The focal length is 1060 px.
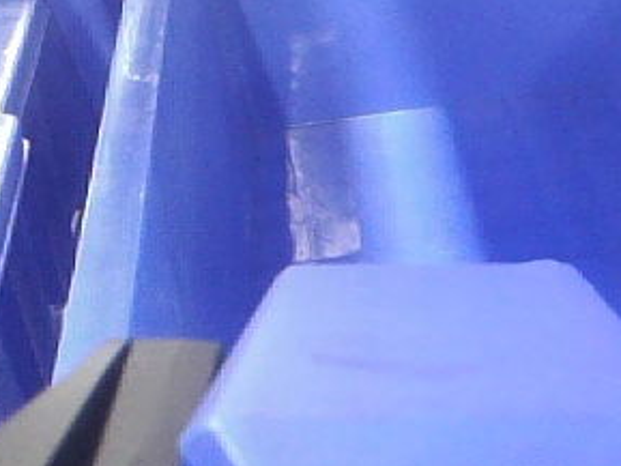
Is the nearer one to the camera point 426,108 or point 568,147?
point 568,147

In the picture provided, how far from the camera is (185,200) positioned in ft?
1.317

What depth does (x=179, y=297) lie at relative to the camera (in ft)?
1.181

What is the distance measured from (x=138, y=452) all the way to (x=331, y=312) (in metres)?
0.023

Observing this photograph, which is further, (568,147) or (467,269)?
(568,147)

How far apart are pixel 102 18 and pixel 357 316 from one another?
1.376 ft

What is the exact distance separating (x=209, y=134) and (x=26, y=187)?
3.89 inches

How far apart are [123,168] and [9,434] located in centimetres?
26.0

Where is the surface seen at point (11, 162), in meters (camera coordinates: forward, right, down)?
(0.379, -0.102, -0.025)

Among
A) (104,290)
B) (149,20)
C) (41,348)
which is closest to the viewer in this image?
(104,290)

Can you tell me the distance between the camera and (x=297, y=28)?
613 millimetres

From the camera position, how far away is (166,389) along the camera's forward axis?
0.354 feet

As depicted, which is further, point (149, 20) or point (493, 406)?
point (149, 20)

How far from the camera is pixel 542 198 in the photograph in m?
0.567

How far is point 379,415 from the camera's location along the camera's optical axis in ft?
0.269

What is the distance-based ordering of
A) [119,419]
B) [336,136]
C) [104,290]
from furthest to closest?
1. [336,136]
2. [104,290]
3. [119,419]

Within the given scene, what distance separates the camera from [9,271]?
357 mm

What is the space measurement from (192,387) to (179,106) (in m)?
0.319

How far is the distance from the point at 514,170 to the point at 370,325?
49.9 centimetres

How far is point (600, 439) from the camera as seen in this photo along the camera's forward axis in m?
0.079

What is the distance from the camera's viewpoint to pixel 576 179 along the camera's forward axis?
1.884ft

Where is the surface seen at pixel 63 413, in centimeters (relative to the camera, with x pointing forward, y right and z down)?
(9.9, -2.2, 1.6)

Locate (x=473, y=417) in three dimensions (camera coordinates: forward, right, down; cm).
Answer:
(8.1, 1.3, 1.4)
